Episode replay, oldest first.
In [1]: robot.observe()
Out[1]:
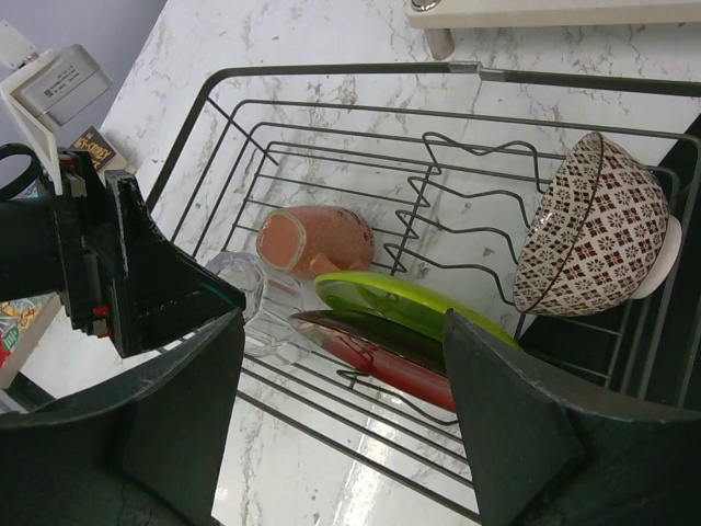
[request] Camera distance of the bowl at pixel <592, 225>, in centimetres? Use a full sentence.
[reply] The image puts the bowl at pixel <592, 225> at a depth of 20.9 centimeters.
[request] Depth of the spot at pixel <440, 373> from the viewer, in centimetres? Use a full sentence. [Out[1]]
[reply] The distance from the camera to the spot at pixel <440, 373> is 20.8 centimeters.
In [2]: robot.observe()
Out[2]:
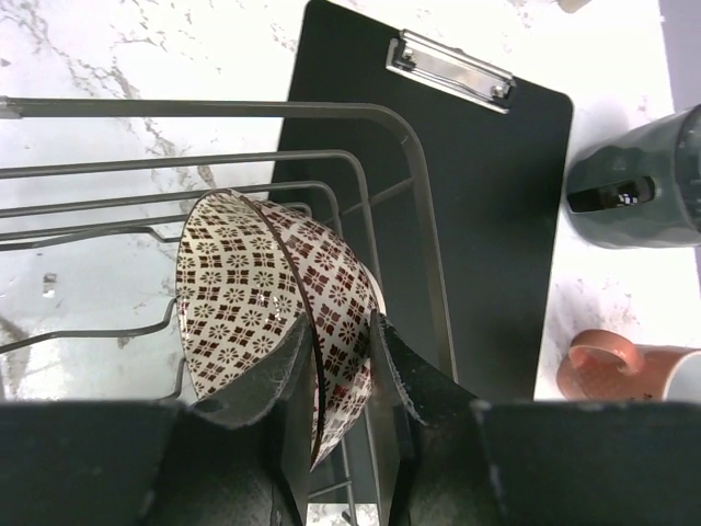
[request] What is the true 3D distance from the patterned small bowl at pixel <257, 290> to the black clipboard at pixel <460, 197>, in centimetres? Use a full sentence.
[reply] The real-world distance between the patterned small bowl at pixel <257, 290> and the black clipboard at pixel <460, 197> is approximately 16.7 centimeters.
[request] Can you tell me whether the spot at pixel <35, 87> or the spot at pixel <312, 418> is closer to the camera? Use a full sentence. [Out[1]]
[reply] Of the spot at pixel <35, 87> and the spot at pixel <312, 418>, the camera is closer to the spot at pixel <35, 87>.
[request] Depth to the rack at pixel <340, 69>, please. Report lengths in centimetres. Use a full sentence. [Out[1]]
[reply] Looking through the camera, the rack at pixel <340, 69> is about 33.7 centimeters away.
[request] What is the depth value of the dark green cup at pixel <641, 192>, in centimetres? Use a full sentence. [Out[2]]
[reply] The dark green cup at pixel <641, 192> has a depth from the camera of 25.4 centimeters.
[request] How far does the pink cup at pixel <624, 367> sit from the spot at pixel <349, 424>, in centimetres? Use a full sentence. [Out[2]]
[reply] The distance separating the spot at pixel <349, 424> and the pink cup at pixel <624, 367> is roughly 20.6 centimeters.
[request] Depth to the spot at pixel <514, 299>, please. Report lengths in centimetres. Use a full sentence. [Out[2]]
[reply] The depth of the spot at pixel <514, 299> is 31.2 centimeters.
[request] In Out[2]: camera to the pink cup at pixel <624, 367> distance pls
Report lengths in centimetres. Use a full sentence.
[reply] The distance between the camera and the pink cup at pixel <624, 367> comes out to 26.2 centimeters.
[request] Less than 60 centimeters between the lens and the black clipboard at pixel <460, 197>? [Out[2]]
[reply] yes
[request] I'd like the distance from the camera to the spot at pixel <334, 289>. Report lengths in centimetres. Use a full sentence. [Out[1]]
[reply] The camera is separated from the spot at pixel <334, 289> by 26.4 centimeters.
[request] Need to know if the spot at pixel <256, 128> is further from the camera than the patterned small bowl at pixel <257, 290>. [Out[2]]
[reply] yes
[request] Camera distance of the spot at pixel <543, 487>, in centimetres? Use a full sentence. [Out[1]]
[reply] Relative to the camera, the spot at pixel <543, 487> sits at a depth of 7.4 centimeters.
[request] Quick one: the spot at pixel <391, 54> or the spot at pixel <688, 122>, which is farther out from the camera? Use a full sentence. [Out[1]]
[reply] Of the spot at pixel <688, 122> and the spot at pixel <391, 54>, the one with the larger depth is the spot at pixel <391, 54>.
